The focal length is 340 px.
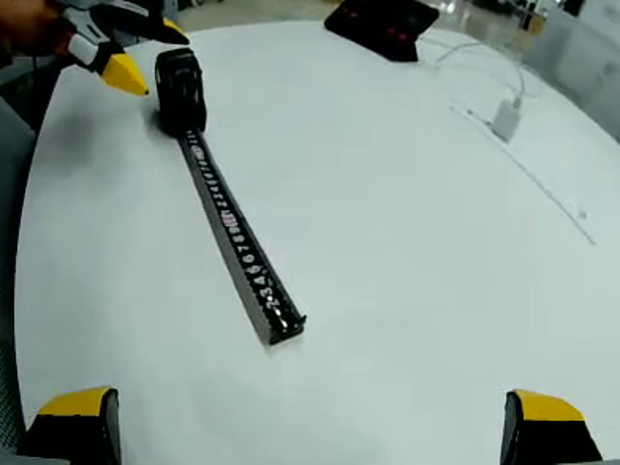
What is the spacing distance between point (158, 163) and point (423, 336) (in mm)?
277

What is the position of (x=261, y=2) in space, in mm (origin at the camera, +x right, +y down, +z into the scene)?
(-545, -2578, 3090)

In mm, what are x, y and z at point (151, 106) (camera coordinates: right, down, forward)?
(-196, -155, 360)

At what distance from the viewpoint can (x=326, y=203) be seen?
0.29 m

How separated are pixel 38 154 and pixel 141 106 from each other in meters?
0.14

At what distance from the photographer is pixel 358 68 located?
0.48 metres

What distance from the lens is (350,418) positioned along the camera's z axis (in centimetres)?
18.0

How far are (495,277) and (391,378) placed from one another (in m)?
0.14

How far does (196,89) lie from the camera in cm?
31.3

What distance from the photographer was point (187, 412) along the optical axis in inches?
6.67

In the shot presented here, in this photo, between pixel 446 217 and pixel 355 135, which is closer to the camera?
pixel 446 217

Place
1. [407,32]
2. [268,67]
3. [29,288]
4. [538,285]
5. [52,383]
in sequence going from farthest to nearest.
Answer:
1. [407,32]
2. [268,67]
3. [538,285]
4. [29,288]
5. [52,383]

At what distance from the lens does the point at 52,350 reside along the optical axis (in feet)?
0.57

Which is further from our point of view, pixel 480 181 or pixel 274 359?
pixel 480 181

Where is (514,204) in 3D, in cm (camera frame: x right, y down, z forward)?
(23.0, -3.1, 32.6)

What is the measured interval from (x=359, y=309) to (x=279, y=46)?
18.80 inches

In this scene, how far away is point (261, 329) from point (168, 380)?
0.226 ft

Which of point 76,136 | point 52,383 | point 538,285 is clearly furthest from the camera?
point 76,136

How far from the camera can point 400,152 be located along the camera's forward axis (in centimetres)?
35.0

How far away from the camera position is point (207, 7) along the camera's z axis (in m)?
2.92

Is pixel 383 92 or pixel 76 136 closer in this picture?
pixel 76 136

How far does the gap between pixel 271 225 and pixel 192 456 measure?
0.18 meters

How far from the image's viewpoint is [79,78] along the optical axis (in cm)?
41.5
